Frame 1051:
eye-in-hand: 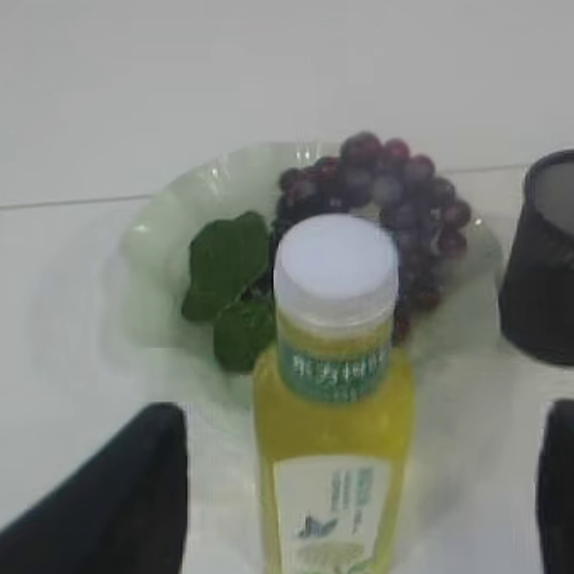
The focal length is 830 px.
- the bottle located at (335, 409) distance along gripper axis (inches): 5.9
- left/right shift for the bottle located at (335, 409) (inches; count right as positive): -0.3
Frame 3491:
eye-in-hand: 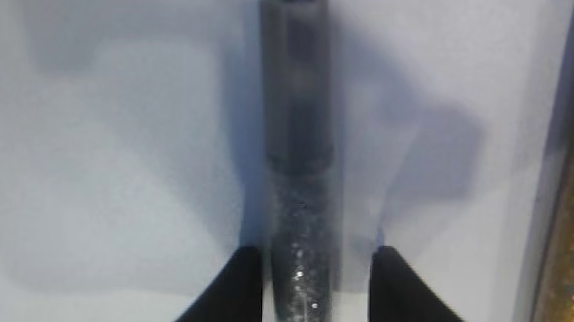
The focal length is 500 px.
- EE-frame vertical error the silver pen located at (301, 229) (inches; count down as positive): -0.8
